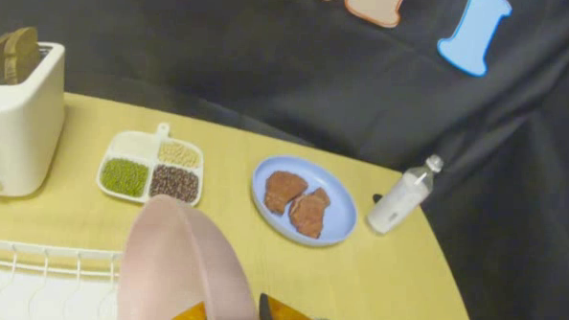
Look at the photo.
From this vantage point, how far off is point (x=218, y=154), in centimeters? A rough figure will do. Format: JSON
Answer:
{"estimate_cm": 55}
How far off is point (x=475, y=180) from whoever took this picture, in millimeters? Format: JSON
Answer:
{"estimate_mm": 897}
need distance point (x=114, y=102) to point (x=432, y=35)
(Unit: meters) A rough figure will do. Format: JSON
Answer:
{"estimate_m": 0.75}
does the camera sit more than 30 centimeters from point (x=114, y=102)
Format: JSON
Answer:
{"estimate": true}
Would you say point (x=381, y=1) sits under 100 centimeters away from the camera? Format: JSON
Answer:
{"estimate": true}
